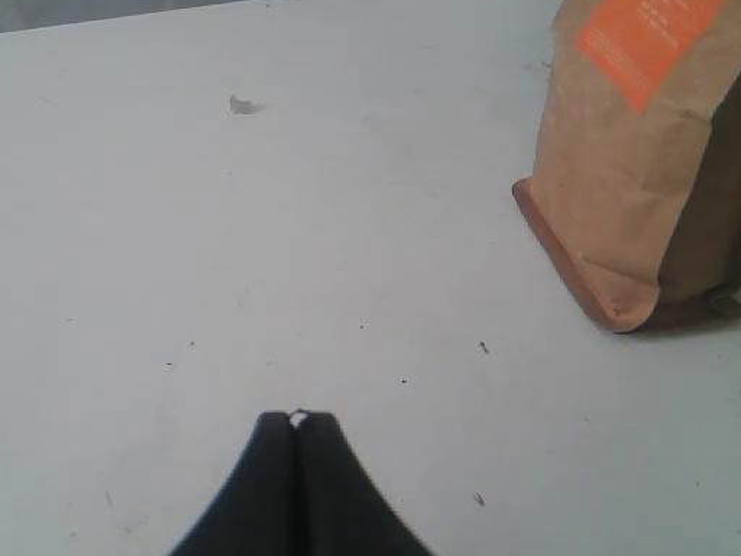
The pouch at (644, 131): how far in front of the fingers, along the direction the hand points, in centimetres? 17.4
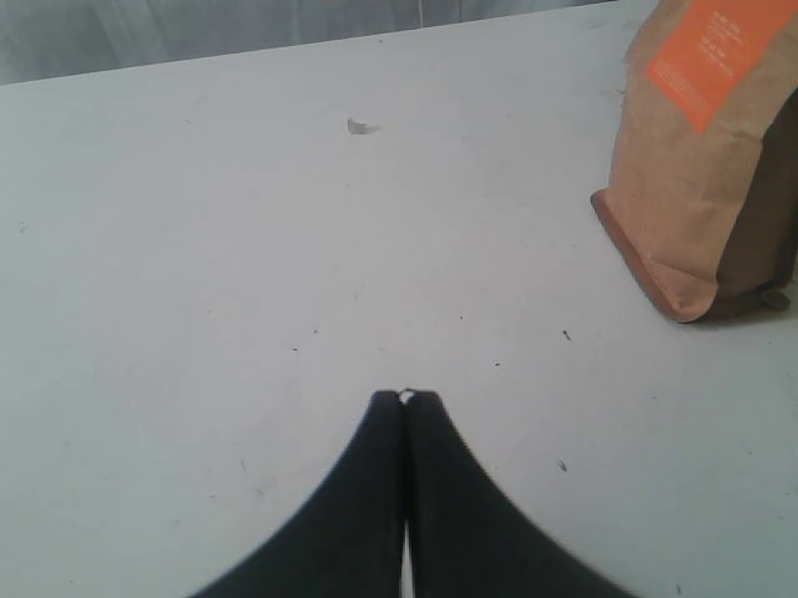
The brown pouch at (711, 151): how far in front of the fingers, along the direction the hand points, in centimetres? 17.0
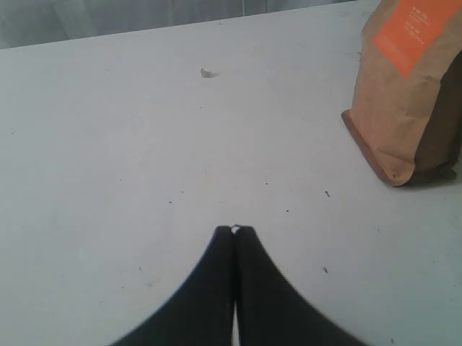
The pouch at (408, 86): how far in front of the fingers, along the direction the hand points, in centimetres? 17.2
